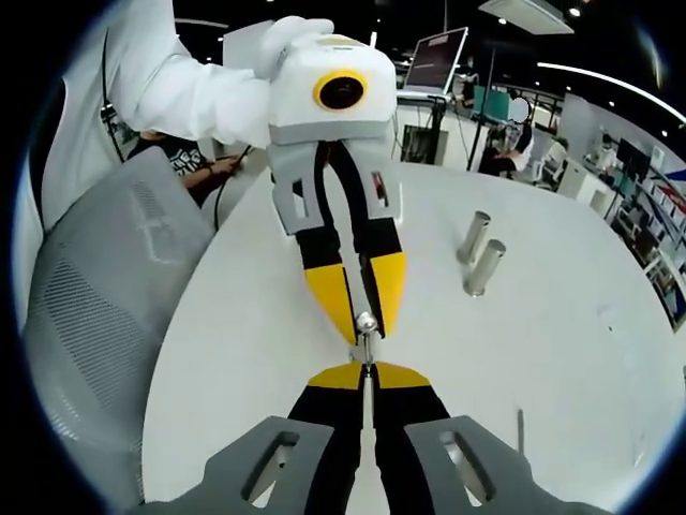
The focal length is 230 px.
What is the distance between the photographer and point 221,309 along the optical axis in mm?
195

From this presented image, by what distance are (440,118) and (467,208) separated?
1.704 ft

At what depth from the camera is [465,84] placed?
53.29 inches

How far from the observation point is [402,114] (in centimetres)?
153.8

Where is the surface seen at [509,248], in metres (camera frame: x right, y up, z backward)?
(0.227, 0.021, -0.287)

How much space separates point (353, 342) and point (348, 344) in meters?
0.065

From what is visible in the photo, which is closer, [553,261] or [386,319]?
[386,319]

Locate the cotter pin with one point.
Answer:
(368, 352)

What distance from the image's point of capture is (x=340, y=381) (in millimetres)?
87

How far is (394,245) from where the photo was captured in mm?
128

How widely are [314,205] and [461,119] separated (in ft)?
7.002

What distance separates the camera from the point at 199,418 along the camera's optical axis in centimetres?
11.5

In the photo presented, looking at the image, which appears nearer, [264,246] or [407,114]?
[264,246]

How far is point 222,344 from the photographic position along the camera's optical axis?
16.8 cm

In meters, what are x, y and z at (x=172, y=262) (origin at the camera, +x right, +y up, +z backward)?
(-0.240, 0.000, -0.220)

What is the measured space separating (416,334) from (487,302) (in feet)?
0.310

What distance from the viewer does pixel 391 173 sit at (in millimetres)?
138

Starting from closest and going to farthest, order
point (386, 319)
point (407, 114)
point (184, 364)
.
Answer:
point (386, 319) < point (184, 364) < point (407, 114)
